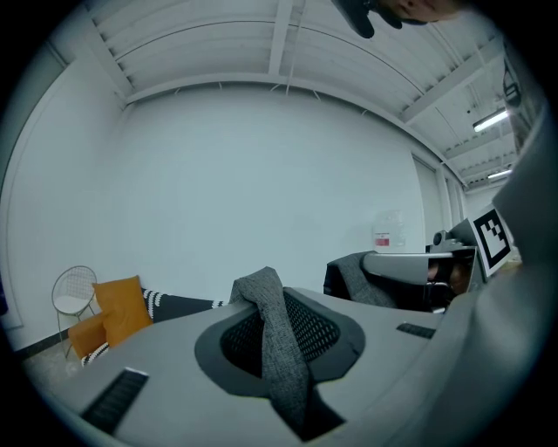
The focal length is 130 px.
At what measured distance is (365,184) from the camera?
1.167m

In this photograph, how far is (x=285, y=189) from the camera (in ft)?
3.365

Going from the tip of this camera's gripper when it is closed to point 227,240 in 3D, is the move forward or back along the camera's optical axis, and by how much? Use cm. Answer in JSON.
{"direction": "forward", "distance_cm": 80.1}

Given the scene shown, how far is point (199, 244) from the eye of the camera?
0.871 metres

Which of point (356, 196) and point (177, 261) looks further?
point (356, 196)

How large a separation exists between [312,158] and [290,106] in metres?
0.693

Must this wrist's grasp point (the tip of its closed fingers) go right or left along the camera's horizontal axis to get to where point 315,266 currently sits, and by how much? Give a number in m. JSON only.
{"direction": "right", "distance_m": 0.273}

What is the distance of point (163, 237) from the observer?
0.822m

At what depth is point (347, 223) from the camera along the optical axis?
108.2 cm

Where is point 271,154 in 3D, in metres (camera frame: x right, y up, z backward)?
(-0.069, 0.594, -1.040)

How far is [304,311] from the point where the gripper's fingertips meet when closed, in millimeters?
34

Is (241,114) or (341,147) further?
(341,147)

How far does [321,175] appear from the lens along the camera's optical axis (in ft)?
3.584

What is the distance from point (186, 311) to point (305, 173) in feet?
4.719

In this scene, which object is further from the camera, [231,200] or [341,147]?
[341,147]

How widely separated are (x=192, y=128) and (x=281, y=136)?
2.796 ft

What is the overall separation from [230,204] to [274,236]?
0.402m

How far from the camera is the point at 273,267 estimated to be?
3.095 feet

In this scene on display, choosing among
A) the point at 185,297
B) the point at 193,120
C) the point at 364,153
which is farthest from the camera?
the point at 364,153

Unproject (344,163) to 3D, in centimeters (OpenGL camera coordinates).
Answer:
(64.0, 59.2, -115.2)

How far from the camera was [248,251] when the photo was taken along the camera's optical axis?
926mm

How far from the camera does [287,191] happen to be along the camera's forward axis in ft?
3.365

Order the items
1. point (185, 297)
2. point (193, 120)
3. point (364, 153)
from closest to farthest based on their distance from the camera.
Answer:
point (185, 297) → point (193, 120) → point (364, 153)

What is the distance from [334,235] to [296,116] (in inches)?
48.81

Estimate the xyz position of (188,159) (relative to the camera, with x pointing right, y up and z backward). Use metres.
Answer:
(-0.766, 0.544, -0.915)

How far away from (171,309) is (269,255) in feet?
2.864

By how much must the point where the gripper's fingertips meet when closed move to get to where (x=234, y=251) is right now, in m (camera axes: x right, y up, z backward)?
(-0.337, -0.143, -0.801)
